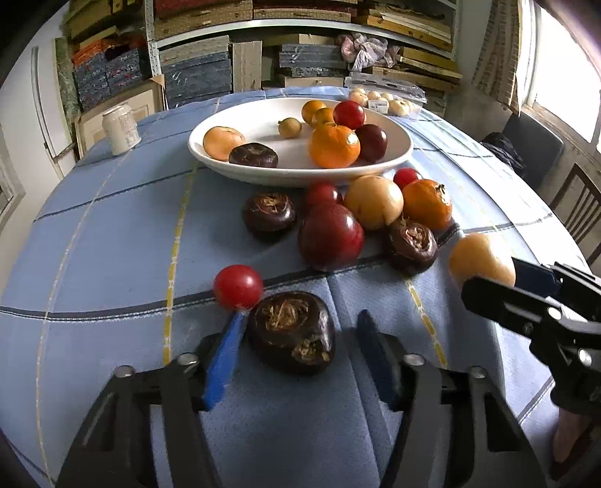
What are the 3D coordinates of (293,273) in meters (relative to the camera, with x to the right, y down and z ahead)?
(-0.006, 0.011, 0.148)

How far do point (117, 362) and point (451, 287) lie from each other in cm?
23.6

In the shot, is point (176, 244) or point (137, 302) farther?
point (176, 244)

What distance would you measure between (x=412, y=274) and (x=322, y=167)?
4.96 inches

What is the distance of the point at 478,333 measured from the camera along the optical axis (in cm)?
11.7

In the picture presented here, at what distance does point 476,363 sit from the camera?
104mm

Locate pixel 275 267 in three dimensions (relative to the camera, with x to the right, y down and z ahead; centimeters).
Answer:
(-1.7, 0.8, 15.1)

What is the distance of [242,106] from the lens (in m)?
0.29

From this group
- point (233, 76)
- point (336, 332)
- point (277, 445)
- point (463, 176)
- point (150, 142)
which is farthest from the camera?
point (233, 76)

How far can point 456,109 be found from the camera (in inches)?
44.56

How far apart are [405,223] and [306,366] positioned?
118mm

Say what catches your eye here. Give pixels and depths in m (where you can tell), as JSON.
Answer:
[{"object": "dark water chestnut", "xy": [291, 331]}, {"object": "cherry tomato", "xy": [237, 287], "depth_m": 0.116}, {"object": "mandarin", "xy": [428, 204], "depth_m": 0.152}, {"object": "pale round fruit", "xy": [373, 202], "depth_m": 0.149}, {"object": "dark plum", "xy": [331, 235], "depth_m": 0.126}]

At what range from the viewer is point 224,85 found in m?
0.99

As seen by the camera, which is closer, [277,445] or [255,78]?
[277,445]

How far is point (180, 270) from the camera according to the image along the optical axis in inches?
5.80

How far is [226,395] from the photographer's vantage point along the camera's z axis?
100 mm

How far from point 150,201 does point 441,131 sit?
0.52 m

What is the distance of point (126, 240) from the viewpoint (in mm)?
165
